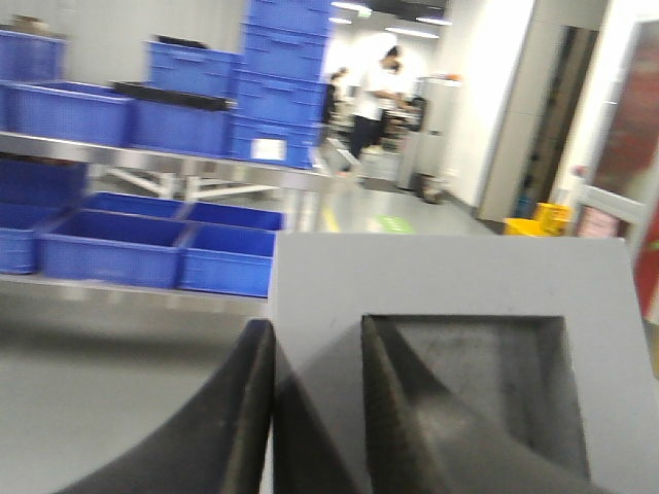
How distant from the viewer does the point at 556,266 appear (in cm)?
13.6

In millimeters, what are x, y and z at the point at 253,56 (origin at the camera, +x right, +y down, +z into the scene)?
(-225, -578, 1716)

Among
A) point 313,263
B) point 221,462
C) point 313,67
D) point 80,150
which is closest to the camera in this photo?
point 221,462

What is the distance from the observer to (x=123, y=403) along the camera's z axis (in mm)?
1786

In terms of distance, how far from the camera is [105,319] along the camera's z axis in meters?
2.32

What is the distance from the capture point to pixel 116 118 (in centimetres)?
162.8

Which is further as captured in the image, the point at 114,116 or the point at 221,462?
the point at 114,116

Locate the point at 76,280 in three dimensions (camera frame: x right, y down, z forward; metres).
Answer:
(-0.855, 0.186, 1.791)

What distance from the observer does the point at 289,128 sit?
1795 millimetres

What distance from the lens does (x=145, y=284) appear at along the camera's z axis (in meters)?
1.82

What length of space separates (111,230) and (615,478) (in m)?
2.14

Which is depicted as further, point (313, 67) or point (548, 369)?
point (313, 67)

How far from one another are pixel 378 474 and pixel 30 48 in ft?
6.72

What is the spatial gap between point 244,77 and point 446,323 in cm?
170.1

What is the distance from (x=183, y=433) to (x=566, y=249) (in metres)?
0.11

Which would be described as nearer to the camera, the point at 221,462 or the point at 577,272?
the point at 221,462

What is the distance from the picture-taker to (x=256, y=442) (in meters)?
0.09

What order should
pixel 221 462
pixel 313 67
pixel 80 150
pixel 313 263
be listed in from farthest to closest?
1. pixel 313 67
2. pixel 80 150
3. pixel 313 263
4. pixel 221 462

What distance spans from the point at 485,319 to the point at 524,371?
0.02 meters

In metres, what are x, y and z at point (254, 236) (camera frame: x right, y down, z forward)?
(-0.275, 0.037, 2.119)

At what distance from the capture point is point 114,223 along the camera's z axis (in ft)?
6.76

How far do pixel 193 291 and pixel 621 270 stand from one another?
1.82 m

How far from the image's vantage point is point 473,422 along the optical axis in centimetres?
7.6
